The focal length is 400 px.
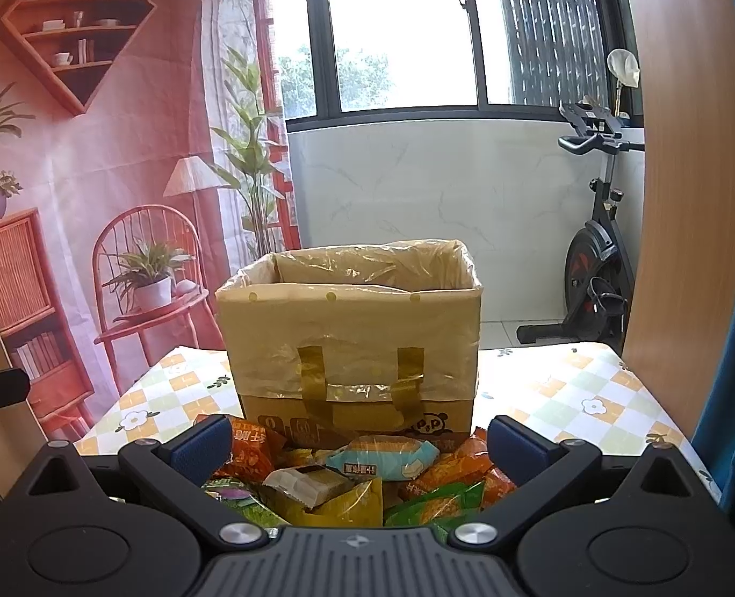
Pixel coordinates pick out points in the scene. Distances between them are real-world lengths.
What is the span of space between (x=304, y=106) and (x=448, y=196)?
832 mm

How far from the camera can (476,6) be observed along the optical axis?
4.983ft

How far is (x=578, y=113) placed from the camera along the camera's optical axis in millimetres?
1278

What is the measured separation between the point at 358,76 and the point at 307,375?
1731 millimetres

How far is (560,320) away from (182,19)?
6.886 feet

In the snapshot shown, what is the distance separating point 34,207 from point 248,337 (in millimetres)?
867

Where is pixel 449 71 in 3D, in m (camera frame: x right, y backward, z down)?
(0.395, -1.669, -1.085)

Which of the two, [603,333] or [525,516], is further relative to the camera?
[603,333]

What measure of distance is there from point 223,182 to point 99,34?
710 millimetres

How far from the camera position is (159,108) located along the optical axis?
104.7 cm

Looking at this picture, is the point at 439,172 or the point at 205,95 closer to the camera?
the point at 205,95

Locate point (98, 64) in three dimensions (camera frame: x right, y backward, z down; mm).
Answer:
(-779, -832, -706)

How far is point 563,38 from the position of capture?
1522mm

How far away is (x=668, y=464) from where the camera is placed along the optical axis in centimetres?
6.4

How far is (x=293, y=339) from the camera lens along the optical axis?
0.43m

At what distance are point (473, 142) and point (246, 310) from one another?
5.004 feet

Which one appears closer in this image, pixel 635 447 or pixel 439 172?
pixel 635 447

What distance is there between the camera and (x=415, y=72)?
169.2cm

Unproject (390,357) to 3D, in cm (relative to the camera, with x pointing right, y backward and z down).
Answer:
(2.4, -42.5, 6.2)

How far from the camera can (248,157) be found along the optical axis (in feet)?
4.55

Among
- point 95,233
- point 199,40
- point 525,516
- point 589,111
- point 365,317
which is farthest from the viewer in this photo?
point 589,111

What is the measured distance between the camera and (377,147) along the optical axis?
1.70m

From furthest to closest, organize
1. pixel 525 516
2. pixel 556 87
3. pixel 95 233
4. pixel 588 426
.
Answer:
1. pixel 556 87
2. pixel 95 233
3. pixel 588 426
4. pixel 525 516
